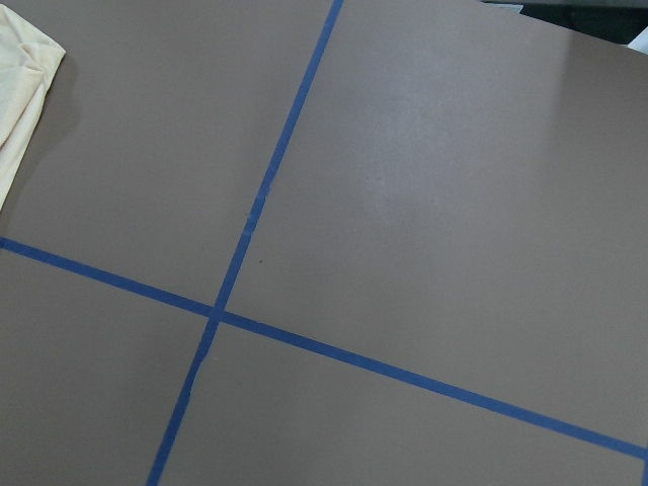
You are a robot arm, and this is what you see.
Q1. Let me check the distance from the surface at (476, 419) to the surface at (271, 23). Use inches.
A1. It comes to 17.0 inches.

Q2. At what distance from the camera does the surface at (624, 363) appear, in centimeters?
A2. The depth is 42.4 centimeters.

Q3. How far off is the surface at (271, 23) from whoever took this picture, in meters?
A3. I'd say 0.487 meters.

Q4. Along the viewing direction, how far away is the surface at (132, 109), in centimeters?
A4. 45.7 centimeters or so.

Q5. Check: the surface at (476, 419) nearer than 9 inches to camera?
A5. no

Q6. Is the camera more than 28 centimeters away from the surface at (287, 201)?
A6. yes

